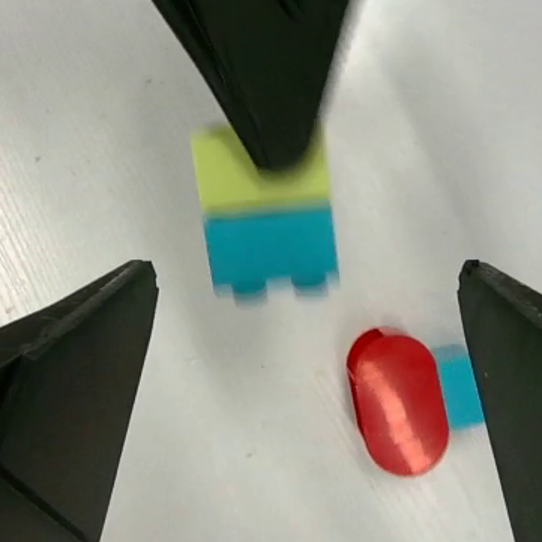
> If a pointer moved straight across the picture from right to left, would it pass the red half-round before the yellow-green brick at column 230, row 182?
Yes
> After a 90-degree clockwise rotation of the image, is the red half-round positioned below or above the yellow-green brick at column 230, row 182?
Below
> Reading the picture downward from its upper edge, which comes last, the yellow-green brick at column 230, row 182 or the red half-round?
The red half-round
